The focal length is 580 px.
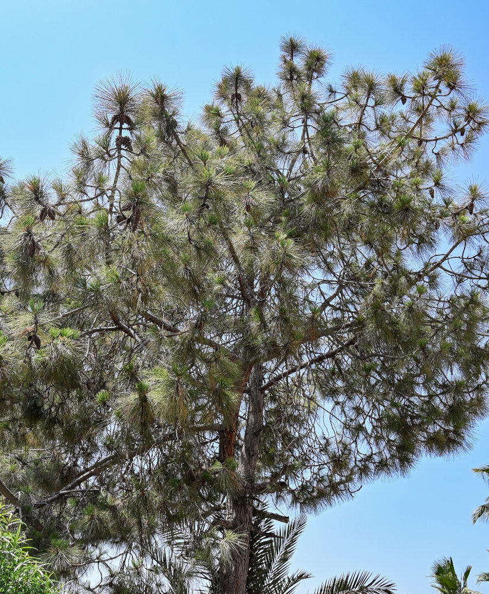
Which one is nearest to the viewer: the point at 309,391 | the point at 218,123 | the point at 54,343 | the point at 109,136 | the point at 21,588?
the point at 21,588

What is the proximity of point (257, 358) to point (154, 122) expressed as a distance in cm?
221

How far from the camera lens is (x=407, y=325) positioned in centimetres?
462

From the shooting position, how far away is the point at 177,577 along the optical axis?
483cm

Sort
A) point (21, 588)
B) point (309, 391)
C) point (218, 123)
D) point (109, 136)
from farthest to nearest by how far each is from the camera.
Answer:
point (218, 123) → point (309, 391) → point (109, 136) → point (21, 588)

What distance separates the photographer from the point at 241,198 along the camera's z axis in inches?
167

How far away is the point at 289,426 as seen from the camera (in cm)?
604

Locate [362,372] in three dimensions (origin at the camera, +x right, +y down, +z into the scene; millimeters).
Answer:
(1187, 754, 5801)

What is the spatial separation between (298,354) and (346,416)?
1353 mm

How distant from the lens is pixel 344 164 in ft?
16.6

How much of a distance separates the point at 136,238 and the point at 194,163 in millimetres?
1383

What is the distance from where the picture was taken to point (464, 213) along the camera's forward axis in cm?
505

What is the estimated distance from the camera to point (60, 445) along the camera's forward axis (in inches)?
200

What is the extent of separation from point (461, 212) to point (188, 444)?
304cm

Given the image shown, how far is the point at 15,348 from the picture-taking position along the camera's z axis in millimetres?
3514

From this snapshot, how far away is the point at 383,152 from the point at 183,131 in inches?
75.0

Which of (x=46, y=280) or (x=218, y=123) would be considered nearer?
(x=46, y=280)

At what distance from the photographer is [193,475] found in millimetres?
4453

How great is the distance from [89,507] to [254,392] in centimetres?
206

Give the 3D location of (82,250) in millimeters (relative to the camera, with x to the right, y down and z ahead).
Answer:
(-1075, -305, 3830)

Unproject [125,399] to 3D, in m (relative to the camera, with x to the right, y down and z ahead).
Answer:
(-0.74, 0.64, 3.59)

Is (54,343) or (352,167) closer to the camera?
(54,343)

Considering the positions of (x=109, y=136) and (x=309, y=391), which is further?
(x=309, y=391)
